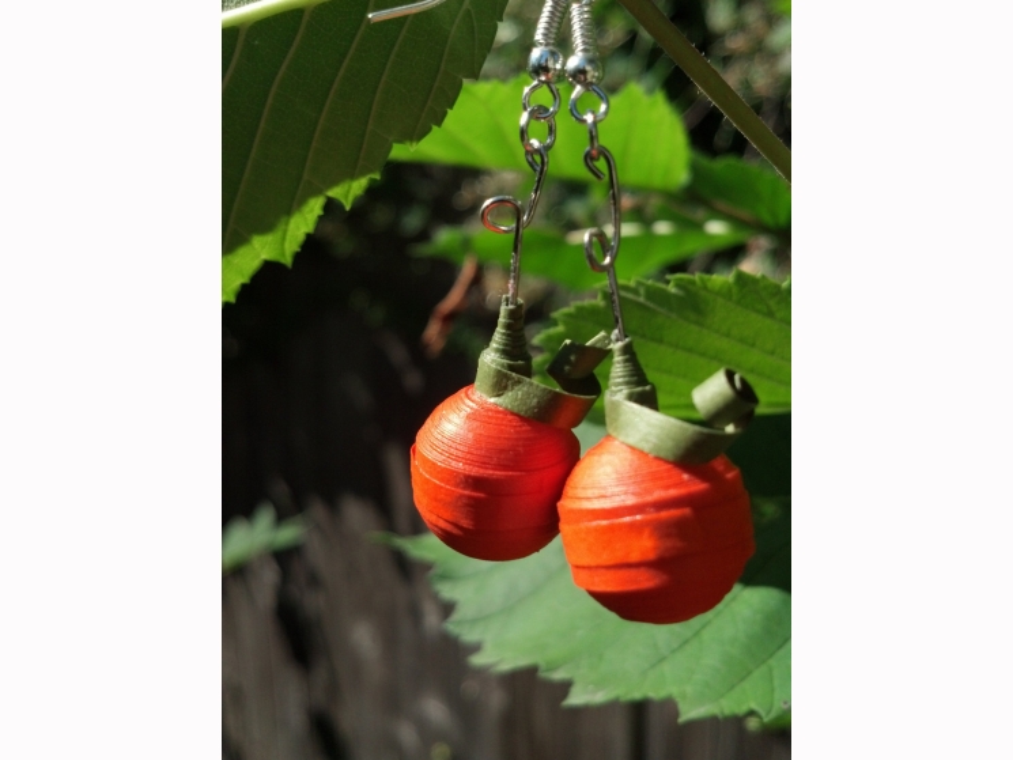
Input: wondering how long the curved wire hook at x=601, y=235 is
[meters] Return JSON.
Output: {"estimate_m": 0.016}
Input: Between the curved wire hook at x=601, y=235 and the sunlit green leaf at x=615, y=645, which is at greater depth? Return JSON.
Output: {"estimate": "sunlit green leaf"}
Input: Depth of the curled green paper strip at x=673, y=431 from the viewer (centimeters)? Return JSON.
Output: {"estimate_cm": 11.1}
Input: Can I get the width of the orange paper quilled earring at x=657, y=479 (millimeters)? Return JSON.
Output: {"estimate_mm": 13}
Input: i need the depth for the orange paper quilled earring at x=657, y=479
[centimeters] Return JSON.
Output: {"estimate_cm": 11.1}
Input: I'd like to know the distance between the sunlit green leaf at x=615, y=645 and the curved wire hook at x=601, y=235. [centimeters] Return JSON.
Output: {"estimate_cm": 6.4}
